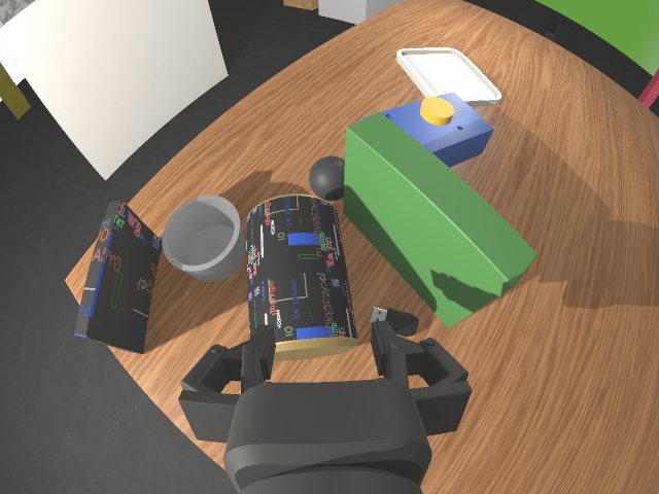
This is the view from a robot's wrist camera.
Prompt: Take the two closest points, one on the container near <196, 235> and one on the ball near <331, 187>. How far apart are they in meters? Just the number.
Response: 0.072

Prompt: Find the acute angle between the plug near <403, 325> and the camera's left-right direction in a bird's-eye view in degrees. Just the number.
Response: 18

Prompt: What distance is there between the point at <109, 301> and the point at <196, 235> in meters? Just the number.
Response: 0.110

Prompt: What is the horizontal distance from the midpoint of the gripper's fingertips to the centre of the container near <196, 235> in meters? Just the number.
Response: 0.141

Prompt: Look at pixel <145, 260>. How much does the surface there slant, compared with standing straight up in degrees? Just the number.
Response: 0

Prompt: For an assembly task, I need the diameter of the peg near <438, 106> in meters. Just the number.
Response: 0.036

